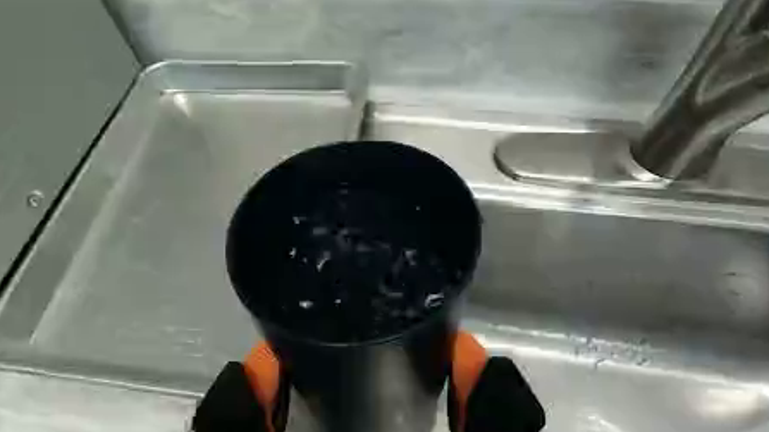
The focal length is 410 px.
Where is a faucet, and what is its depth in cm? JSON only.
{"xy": [735, 71], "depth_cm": 23.3}
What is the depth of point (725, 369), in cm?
44.8
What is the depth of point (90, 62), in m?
0.351
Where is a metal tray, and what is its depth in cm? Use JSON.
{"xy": [81, 303], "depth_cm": 32.0}
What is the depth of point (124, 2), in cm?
39.1
